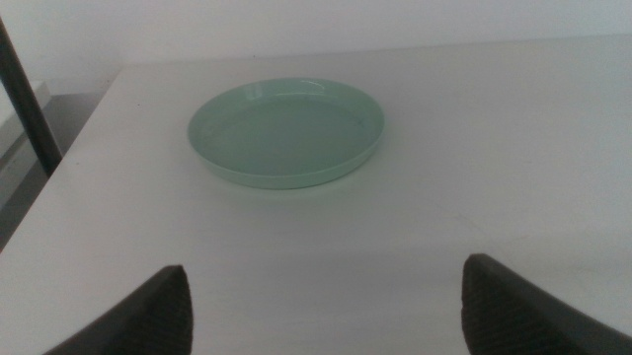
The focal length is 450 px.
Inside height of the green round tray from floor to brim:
16 millimetres
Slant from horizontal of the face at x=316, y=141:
1 degree
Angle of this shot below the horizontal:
35 degrees
